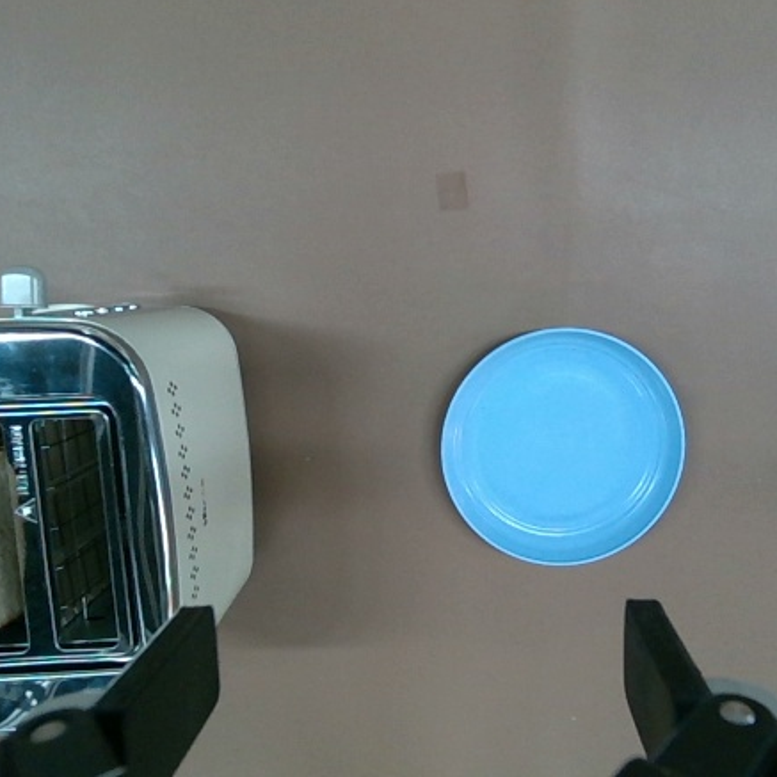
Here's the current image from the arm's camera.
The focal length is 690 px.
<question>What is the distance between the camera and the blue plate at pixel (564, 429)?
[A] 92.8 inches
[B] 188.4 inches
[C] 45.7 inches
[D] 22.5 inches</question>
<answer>[D]</answer>
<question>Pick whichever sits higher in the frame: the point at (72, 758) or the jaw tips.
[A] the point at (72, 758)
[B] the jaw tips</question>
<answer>[B]</answer>
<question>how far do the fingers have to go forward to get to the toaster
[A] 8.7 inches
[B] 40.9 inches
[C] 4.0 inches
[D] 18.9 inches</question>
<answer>[A]</answer>
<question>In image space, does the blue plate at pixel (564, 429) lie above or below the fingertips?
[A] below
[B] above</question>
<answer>[B]</answer>
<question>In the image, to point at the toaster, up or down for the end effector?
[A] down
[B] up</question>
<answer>[B]</answer>
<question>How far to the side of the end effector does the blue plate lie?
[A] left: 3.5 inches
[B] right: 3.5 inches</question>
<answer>[B]</answer>
